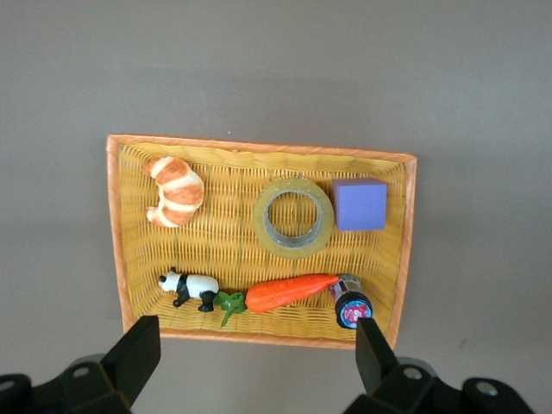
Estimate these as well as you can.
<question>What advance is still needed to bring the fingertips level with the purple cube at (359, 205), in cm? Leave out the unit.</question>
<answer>27.1</answer>
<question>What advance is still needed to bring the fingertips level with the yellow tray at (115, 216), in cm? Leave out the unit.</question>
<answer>27.7</answer>
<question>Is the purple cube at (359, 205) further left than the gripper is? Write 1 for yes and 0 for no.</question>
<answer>0</answer>
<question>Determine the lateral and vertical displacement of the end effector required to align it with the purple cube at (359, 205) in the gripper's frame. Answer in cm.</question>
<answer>right 11.3, up 4.5</answer>
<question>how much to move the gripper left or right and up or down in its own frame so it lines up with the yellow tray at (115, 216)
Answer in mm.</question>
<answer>left 205, up 30</answer>
